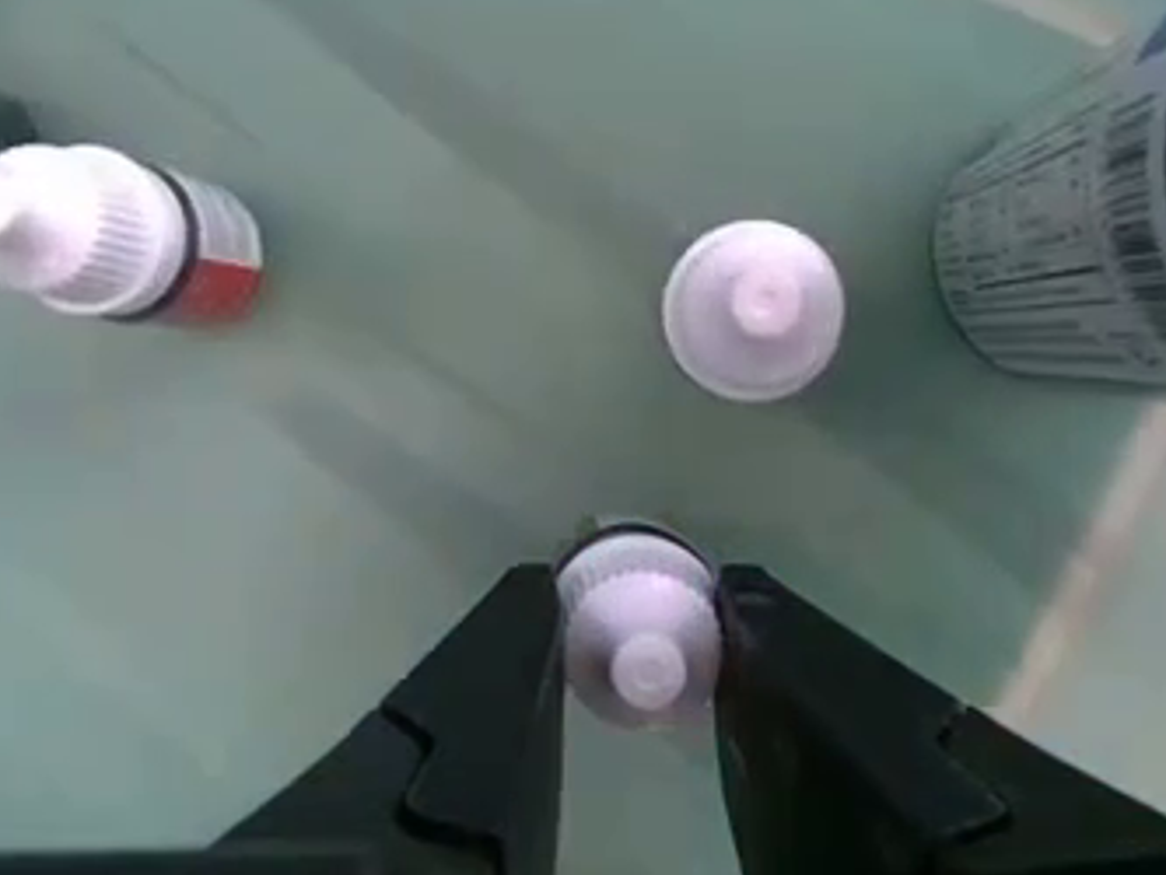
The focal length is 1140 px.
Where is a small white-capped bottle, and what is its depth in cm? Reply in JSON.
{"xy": [110, 236], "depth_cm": 11.5}
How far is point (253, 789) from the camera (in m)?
0.157
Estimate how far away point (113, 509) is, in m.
0.157
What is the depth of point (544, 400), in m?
0.149
